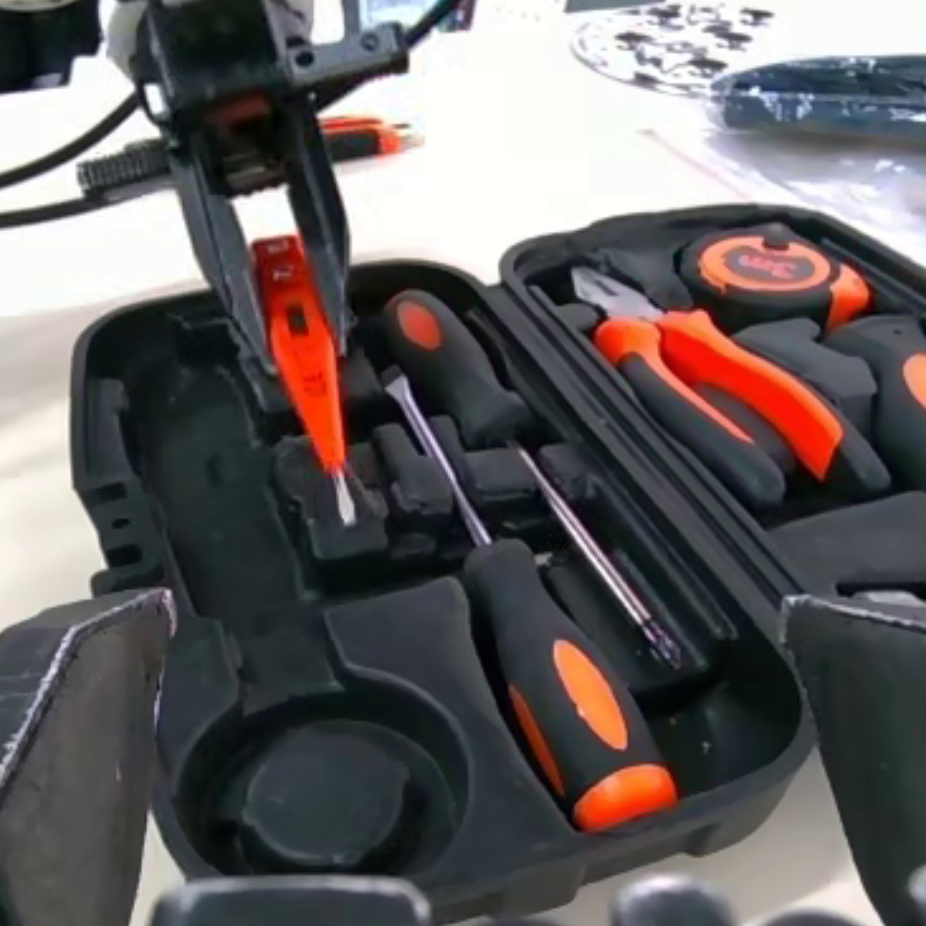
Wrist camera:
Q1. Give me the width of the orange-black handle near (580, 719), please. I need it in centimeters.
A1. Around 2.3 centimeters, I'd say.

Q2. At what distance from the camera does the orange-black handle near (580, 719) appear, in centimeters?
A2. Estimated at 21.4 centimeters.

